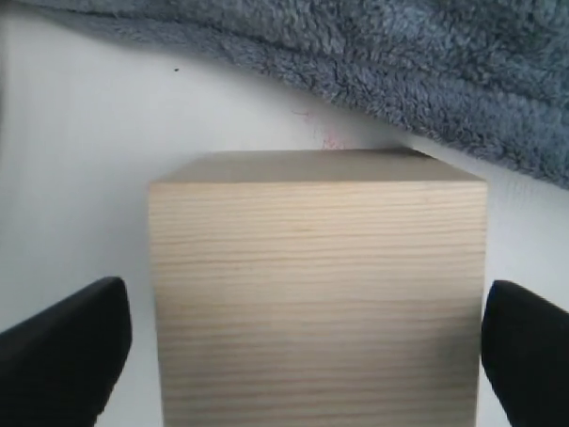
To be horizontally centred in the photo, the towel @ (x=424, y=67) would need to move left.
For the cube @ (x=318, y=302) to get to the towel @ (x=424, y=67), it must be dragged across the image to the right.
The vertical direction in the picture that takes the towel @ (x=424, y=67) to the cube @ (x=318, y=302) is down.
